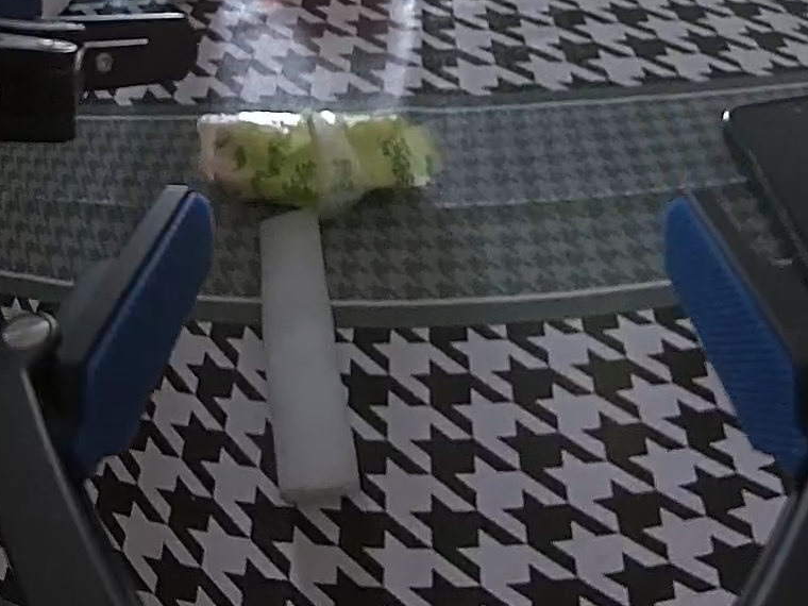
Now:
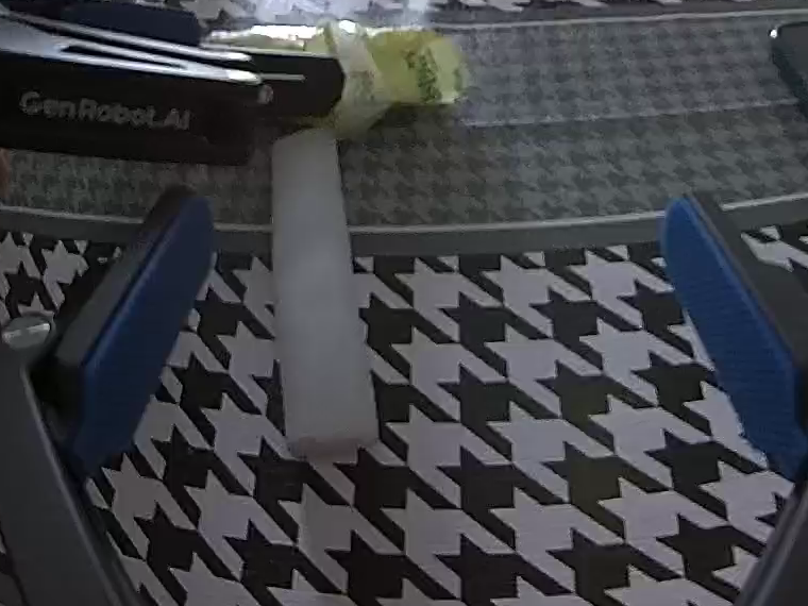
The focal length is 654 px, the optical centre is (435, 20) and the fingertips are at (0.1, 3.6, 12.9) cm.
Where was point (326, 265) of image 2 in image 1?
[311, 334]
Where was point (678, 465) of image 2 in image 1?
[624, 511]
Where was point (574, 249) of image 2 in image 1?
[534, 321]
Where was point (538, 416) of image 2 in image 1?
[499, 468]
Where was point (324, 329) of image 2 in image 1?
[310, 390]
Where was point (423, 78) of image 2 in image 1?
[397, 164]
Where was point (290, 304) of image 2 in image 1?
[280, 368]
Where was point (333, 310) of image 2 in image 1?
[318, 374]
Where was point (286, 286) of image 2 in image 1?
[275, 353]
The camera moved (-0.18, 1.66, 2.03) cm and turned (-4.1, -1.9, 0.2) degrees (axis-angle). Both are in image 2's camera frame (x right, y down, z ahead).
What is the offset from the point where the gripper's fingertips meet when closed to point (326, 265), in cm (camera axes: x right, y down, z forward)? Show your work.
Match in image 1: (311, 334)
Lens distortion: too large to triangulate
Depth ≈ 16.7 cm
Right of the camera ≈ -3.0 cm
Down from the camera ≈ 6.6 cm
From the fingertips = (right, down, depth) − fingertips = (-3.0, 6.6, 16.7) − (0.1, 3.6, 12.9) = (-3.1, 3.0, 3.8) cm
Would the fingertips close on that exact spot? no
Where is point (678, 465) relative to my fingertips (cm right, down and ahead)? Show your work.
Match in image 1: (624, 511)
Lens distortion: too large to triangulate
Depth ≈ 11.8 cm
Right of the camera ≈ 5.6 cm
Down from the camera ≈ 10.3 cm
From the fingertips = (right, down, depth) − fingertips = (5.6, 10.3, 11.8) − (0.1, 3.6, 12.9) = (5.5, 6.7, -1.1) cm
Would the fingertips close on that exact spot? no
